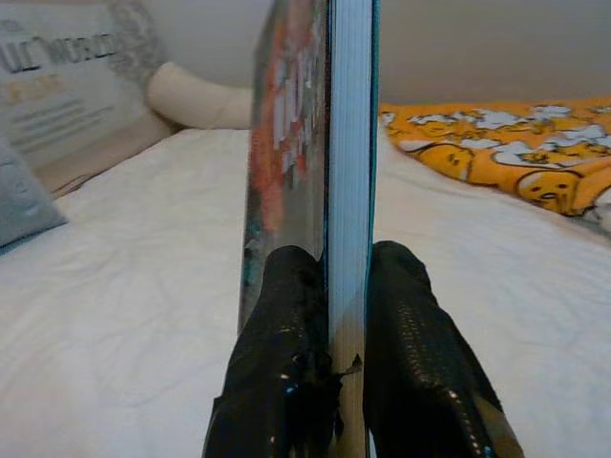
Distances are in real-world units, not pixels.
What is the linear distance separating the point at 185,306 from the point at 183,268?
3.43 inches

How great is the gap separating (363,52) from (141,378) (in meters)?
0.383

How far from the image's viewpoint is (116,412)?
1.137ft

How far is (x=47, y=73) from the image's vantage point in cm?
91.1

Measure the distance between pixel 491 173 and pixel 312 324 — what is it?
0.720m

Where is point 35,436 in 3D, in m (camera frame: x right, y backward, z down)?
(-0.228, -0.337, 0.176)

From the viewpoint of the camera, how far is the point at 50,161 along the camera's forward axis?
2.864ft

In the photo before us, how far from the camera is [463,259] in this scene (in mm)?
512

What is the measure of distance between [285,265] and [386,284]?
23mm

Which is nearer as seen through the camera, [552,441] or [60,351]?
[552,441]

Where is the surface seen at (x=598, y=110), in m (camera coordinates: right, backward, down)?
(0.832, -1.094, -0.338)

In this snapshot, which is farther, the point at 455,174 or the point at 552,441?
the point at 455,174

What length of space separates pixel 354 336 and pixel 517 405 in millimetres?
322

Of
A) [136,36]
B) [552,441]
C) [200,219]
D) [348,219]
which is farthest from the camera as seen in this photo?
[136,36]

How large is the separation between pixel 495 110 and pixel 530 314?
37.95 inches

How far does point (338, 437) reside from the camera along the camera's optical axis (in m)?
0.075

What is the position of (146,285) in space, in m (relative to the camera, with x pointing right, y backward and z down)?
(-0.202, -0.505, 0.073)

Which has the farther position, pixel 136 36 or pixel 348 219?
pixel 136 36

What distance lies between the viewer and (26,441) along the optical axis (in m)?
0.335

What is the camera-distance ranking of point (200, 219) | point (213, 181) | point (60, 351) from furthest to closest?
1. point (213, 181)
2. point (200, 219)
3. point (60, 351)

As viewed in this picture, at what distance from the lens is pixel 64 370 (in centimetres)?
38.9

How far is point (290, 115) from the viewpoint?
14.0 cm

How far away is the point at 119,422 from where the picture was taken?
340 millimetres
